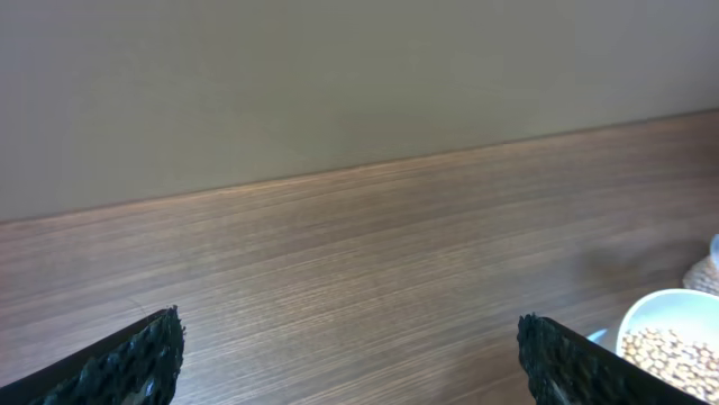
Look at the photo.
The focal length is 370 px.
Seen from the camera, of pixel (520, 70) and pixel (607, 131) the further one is pixel (607, 131).
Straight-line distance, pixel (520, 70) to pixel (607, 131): 245 mm.
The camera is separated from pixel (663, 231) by 450 mm.
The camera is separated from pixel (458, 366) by 343 mm.
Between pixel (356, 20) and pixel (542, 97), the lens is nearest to pixel (356, 20).
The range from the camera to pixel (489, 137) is 494 mm.
